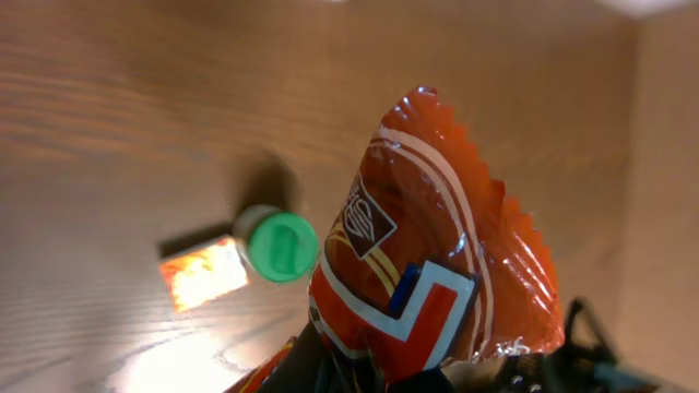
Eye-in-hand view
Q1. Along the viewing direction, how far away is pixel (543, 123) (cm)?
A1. 61.8

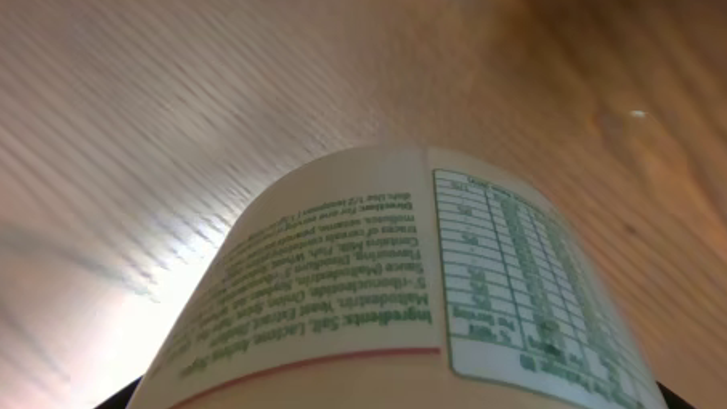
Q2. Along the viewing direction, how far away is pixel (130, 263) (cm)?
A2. 24.1

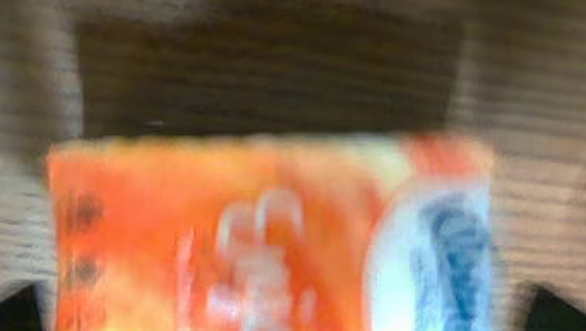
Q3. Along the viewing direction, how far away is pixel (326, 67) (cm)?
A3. 10.2

